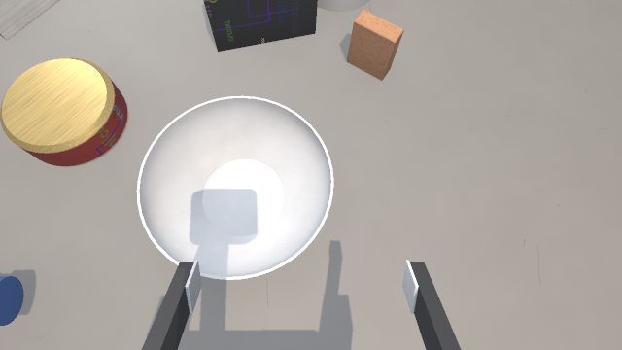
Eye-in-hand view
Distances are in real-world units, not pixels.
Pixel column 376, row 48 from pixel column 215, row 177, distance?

Around 0.171 m

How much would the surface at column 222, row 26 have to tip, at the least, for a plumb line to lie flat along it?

Around 0°

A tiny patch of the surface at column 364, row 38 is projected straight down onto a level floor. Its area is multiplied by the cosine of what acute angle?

Around 90°

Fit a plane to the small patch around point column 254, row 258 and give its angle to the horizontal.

Around 40°

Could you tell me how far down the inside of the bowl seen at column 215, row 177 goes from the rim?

Around 0.038 m

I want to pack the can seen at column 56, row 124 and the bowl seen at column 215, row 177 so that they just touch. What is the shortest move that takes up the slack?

Around 0.048 m

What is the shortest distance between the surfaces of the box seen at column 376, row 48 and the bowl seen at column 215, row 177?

Around 0.090 m

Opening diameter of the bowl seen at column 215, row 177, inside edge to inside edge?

Around 0.134 m

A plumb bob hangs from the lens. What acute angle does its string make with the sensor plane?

Around 69°

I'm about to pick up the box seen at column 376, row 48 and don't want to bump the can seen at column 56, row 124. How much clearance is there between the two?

Around 0.198 m

